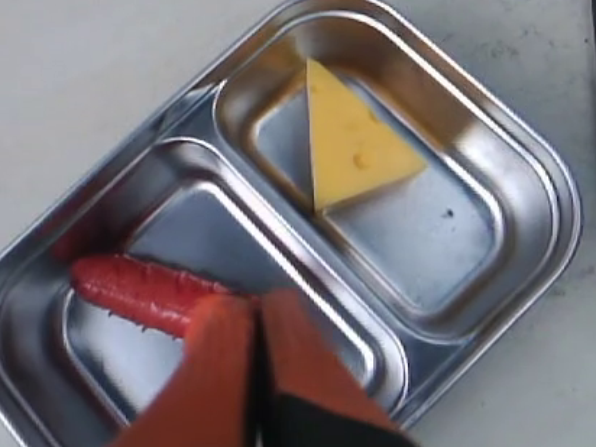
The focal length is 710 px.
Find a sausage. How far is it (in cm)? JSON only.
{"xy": [156, 297], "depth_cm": 29.9}
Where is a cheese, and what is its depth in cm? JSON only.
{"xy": [359, 154], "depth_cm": 29.7}
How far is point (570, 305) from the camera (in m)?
0.30
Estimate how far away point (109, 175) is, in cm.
28.4
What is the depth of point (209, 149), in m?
0.29
